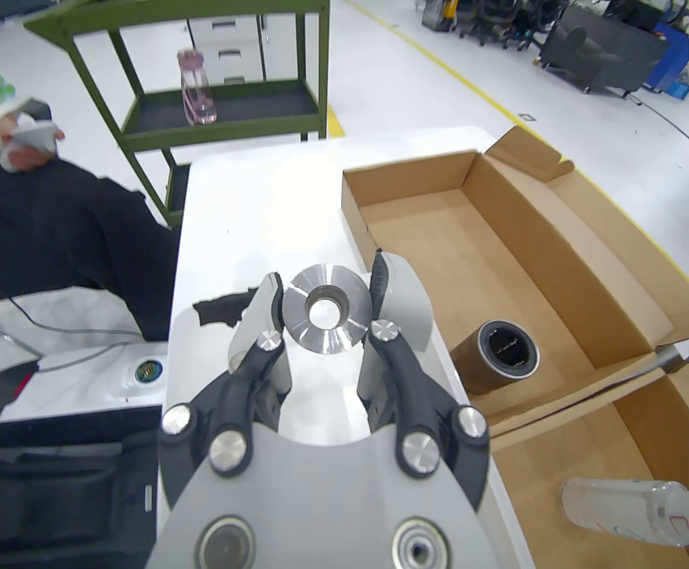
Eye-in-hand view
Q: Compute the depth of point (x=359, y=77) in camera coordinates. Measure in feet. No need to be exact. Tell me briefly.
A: From the lens, point (x=359, y=77) is about 7 feet away.
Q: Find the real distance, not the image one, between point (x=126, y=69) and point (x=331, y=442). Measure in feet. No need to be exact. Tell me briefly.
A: The distance from point (x=126, y=69) to point (x=331, y=442) is 4 feet.
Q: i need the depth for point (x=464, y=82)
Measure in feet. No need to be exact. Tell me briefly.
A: From the viewpoint of this photo, point (x=464, y=82) is 7 feet away.
